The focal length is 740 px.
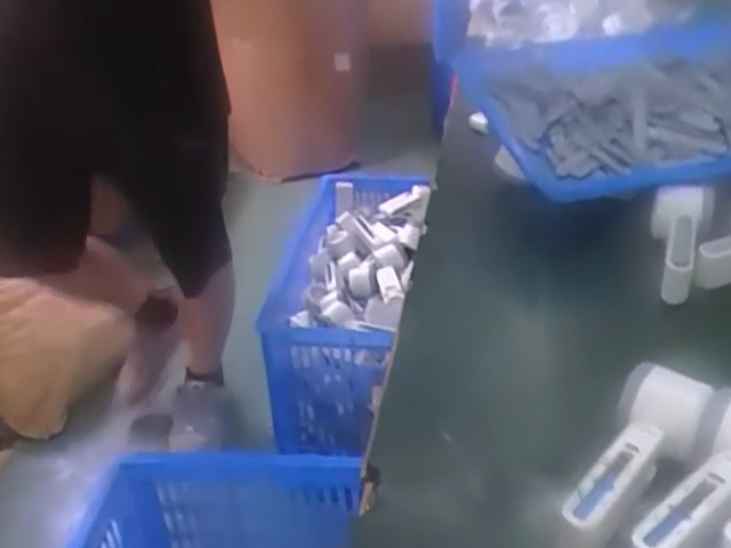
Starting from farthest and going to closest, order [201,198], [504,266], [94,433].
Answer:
1. [94,433]
2. [201,198]
3. [504,266]

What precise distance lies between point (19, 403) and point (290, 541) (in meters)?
0.852

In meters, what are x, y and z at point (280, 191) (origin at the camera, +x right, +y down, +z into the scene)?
(-0.240, -0.233, 2.080)

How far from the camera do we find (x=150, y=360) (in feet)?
4.954

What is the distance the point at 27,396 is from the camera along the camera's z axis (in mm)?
1602

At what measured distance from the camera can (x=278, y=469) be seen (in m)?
0.955

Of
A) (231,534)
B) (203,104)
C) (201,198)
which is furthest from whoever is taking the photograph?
(201,198)

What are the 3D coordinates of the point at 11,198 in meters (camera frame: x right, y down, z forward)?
(-0.642, -0.138, 1.340)

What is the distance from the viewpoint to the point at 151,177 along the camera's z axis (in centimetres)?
118.0

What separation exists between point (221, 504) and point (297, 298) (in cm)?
44.5

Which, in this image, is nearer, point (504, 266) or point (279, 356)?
point (504, 266)

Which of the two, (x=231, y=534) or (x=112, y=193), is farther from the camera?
(x=112, y=193)

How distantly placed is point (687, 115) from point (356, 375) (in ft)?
2.124

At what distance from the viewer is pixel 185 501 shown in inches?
40.00

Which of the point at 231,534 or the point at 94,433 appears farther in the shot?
the point at 94,433

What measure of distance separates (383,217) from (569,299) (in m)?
0.703

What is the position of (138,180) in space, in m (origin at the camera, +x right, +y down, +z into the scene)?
(-0.369, -0.152, 1.201)

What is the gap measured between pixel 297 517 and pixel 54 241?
744 millimetres

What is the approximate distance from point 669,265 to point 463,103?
0.444 meters

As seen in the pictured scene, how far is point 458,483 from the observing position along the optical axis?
0.504 m

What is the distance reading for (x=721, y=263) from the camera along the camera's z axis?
67.1cm

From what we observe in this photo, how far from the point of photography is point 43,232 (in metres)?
1.392

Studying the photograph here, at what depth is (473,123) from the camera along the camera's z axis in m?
0.987
